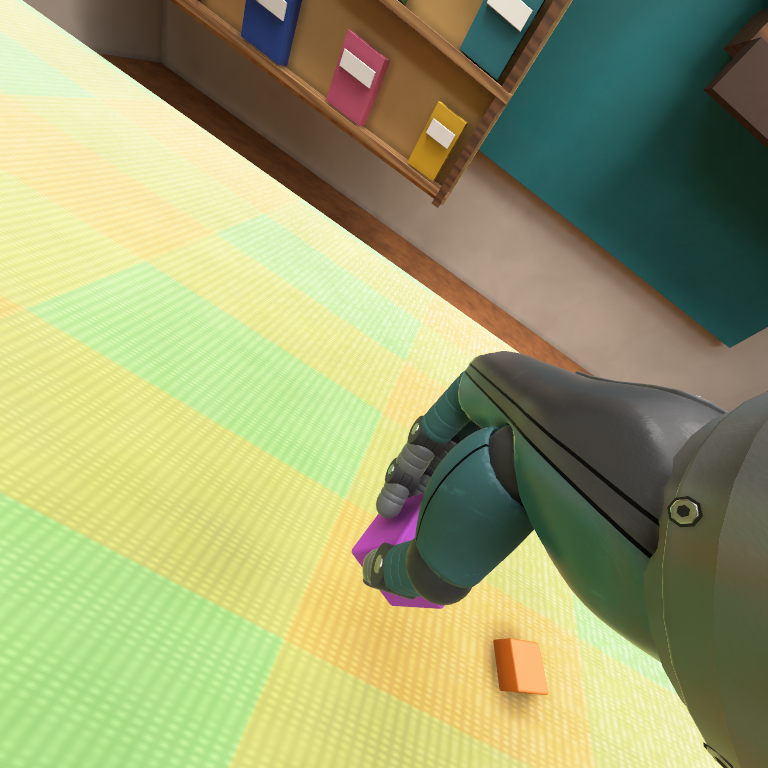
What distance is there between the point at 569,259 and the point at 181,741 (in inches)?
126.60

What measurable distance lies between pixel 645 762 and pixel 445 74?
8.185ft

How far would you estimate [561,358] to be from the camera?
3.087 metres

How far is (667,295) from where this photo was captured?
2561mm

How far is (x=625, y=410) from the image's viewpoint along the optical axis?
6.1 centimetres

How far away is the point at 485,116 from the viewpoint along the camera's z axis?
1726 millimetres

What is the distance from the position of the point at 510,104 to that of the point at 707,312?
7.071 feet

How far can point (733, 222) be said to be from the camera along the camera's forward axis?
7.196ft

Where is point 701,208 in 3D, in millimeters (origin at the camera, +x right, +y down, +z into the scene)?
(2128, -1176, 2197)

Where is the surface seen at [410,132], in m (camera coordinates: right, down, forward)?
(0.158, -1.502, 1.958)

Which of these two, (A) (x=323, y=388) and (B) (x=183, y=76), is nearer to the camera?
(A) (x=323, y=388)

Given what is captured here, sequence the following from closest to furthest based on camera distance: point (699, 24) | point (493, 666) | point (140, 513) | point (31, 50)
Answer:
point (140, 513)
point (493, 666)
point (31, 50)
point (699, 24)

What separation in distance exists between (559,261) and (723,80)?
122.6cm

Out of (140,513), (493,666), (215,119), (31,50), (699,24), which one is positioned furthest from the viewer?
(215,119)

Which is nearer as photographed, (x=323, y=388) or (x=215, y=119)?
(x=323, y=388)

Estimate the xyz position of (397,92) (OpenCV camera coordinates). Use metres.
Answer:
(0.077, -1.657, 1.863)

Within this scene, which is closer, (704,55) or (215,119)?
(704,55)

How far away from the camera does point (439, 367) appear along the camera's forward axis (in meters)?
0.572

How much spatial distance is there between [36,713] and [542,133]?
302.0 centimetres

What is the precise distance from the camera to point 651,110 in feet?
6.542

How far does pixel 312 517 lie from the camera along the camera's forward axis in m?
0.315

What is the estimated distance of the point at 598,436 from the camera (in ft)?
0.200

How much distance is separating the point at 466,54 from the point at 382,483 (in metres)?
2.181
